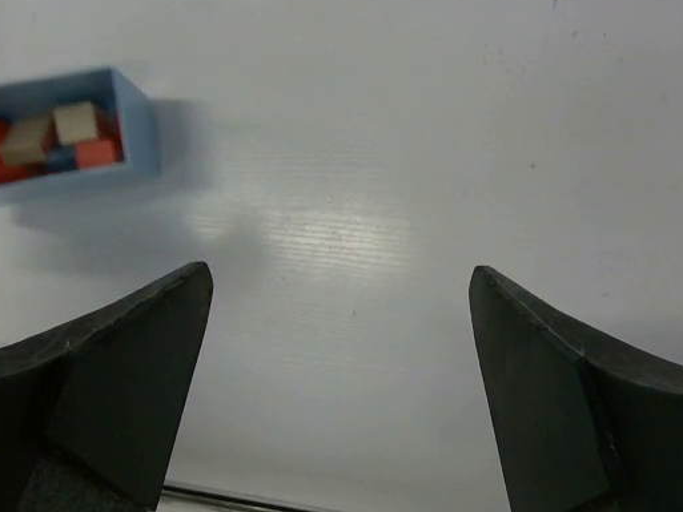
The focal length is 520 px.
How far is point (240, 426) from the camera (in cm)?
38.1
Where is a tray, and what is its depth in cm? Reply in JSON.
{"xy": [140, 134], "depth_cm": 40.5}
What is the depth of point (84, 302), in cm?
42.7
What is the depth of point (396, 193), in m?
0.379
